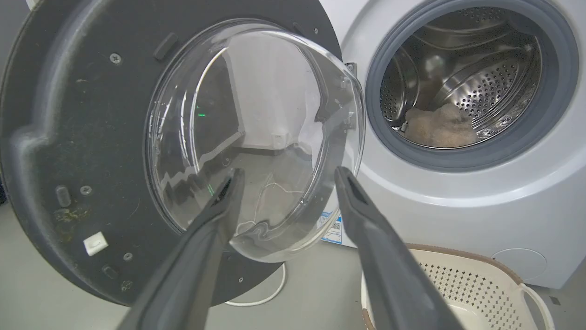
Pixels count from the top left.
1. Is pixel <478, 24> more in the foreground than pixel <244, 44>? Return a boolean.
False
